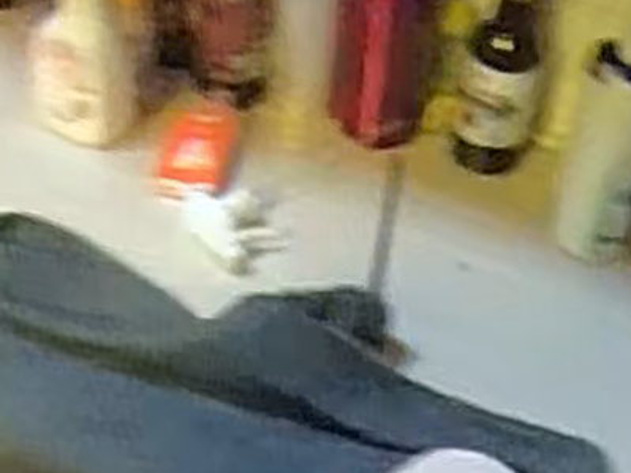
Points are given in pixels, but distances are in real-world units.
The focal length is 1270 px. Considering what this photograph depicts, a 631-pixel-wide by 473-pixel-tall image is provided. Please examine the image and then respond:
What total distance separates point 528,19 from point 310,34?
229 mm

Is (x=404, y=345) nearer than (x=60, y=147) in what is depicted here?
Yes

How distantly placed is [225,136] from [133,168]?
0.281 ft

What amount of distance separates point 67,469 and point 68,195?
0.323 meters

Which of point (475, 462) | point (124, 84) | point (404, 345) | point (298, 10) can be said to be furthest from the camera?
point (298, 10)

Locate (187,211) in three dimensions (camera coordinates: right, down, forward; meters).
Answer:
(-0.108, -0.021, 1.069)

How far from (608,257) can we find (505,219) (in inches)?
3.99

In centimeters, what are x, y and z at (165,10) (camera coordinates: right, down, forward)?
(-13.9, -21.0, 117.3)

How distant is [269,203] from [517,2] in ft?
0.914

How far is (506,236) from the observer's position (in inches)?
43.19

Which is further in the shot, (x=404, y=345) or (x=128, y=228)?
(x=128, y=228)

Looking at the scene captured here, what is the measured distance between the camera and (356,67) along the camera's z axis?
4.117 feet

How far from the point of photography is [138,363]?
3.013ft

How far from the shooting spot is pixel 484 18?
1.139 metres

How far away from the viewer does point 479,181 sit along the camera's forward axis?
3.762 feet

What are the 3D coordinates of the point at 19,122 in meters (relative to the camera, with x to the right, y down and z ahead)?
(-0.270, -0.104, 1.162)

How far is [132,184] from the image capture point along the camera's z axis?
1.094 m

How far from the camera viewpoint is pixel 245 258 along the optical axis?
3.368 ft

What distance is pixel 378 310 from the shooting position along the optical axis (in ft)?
3.009

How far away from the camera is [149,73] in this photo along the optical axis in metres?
1.138

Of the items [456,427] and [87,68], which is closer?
[456,427]

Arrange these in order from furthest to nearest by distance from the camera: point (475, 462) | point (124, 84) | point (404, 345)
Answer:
point (124, 84), point (404, 345), point (475, 462)

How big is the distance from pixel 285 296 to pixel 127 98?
273mm
